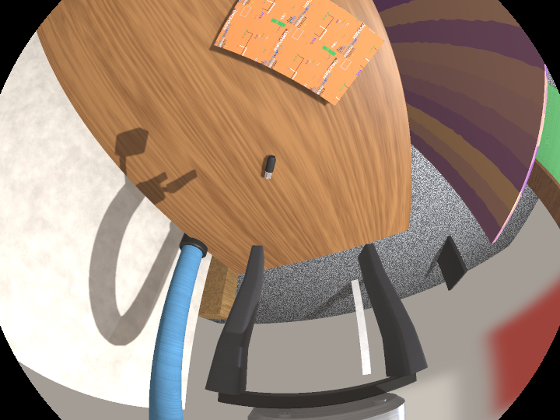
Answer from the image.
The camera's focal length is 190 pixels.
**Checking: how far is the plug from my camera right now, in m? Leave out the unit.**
0.323

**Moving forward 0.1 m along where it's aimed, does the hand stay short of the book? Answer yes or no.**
Yes

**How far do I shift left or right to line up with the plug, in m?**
0.041 to the left

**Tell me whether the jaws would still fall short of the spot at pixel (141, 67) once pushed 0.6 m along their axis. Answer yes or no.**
No

